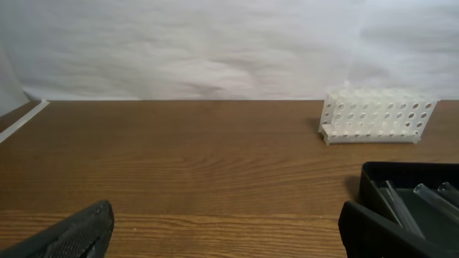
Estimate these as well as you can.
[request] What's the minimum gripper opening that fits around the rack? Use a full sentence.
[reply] The width of the rack is 10.2 cm.
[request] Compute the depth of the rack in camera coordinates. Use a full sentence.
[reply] The distance from the camera to the rack is 42.8 cm.
